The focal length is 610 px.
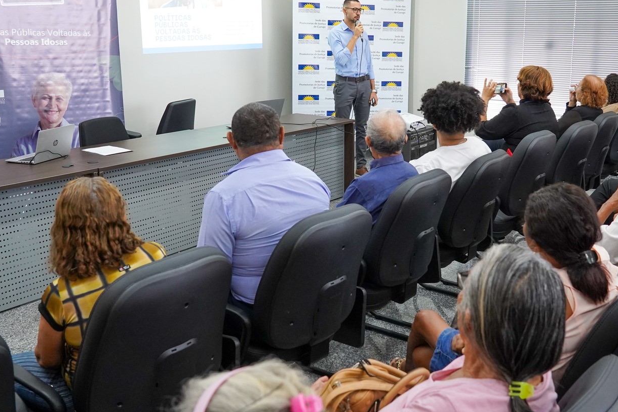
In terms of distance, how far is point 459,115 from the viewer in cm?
302

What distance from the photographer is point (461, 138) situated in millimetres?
3084

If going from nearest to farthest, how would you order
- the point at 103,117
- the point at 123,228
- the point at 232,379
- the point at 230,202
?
the point at 232,379 < the point at 123,228 < the point at 230,202 < the point at 103,117

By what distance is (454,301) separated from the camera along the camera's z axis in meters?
3.42

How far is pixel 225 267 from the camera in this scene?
5.36 feet

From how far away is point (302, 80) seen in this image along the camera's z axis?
699cm

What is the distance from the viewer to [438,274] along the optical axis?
110 inches

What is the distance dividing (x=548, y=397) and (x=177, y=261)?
89 centimetres

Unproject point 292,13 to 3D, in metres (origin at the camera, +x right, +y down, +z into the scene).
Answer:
(-0.20, -2.26, 7.08)

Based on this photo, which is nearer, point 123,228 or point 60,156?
point 123,228

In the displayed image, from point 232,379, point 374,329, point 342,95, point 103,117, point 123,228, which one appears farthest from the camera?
point 342,95

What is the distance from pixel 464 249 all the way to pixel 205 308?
166 centimetres

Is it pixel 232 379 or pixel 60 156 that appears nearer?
pixel 232 379

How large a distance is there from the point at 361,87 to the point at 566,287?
508 centimetres

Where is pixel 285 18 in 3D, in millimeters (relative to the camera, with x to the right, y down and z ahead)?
(-274, -2201, 7070)

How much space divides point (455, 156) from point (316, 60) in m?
4.25

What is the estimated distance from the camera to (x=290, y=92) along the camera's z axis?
24.1ft

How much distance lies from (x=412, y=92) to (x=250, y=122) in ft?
17.3

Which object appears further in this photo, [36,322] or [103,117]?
[103,117]

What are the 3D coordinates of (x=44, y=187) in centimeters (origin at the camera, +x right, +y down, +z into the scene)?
(-138, -10, 330)

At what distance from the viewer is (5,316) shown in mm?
3280

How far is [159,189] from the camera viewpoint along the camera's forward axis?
3876 mm

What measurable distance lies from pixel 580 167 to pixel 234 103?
159 inches
